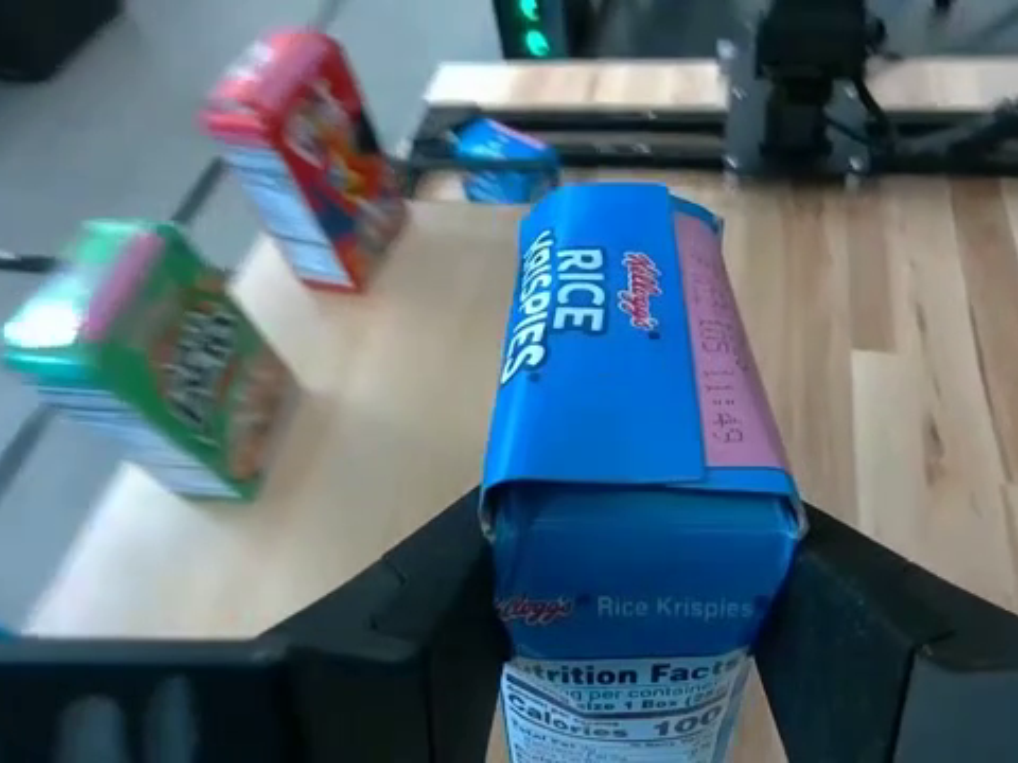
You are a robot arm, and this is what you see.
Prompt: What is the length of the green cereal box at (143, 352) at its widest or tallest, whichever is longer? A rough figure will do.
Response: Maybe 12 centimetres.

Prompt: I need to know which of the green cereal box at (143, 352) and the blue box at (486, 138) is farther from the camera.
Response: That's the blue box.

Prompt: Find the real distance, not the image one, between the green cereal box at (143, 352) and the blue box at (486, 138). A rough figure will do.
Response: roughly 33 centimetres

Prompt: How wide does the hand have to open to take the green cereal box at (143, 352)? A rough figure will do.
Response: Somewhere near 8 centimetres.

